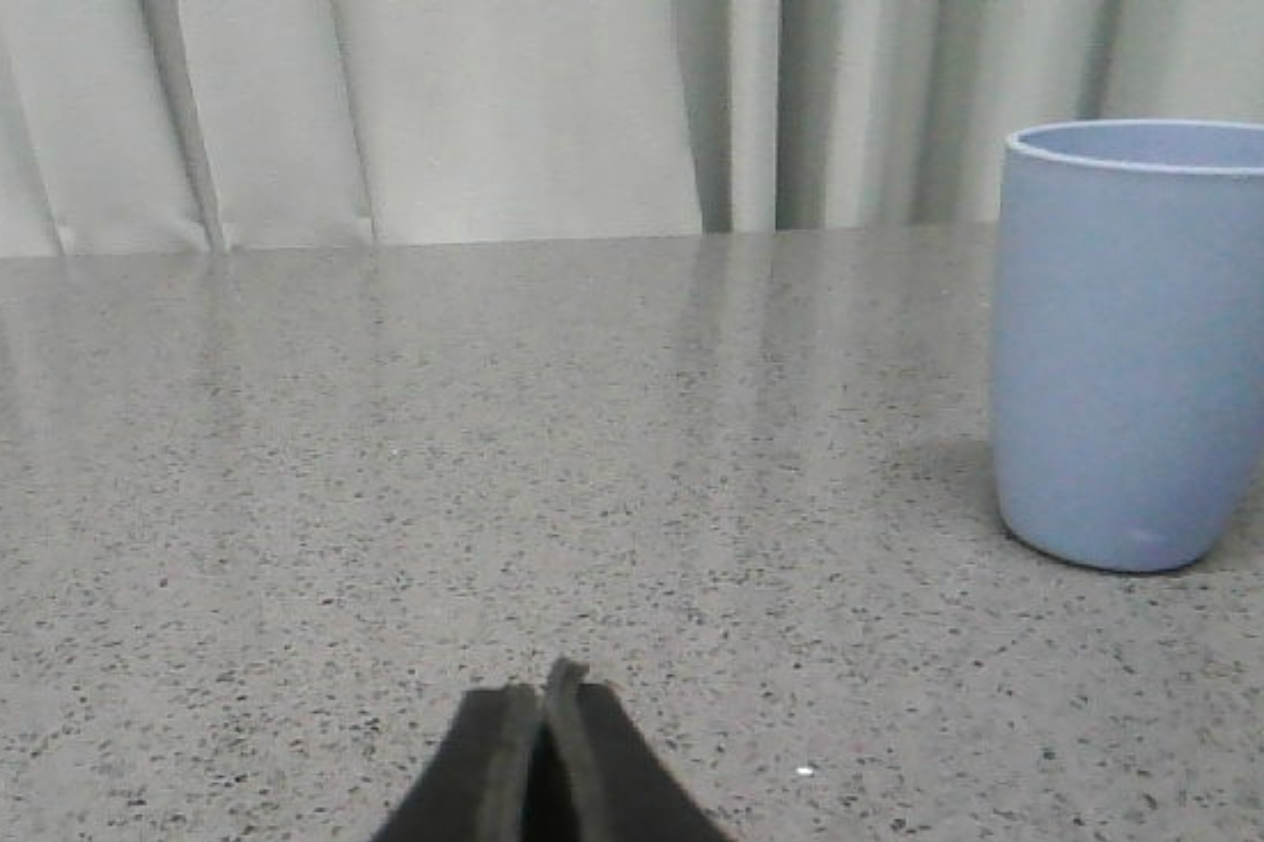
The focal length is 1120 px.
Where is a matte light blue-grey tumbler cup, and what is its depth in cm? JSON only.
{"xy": [1132, 345], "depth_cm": 26.3}
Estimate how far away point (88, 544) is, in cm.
32.9
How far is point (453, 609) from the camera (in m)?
0.29
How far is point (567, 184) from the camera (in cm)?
65.2
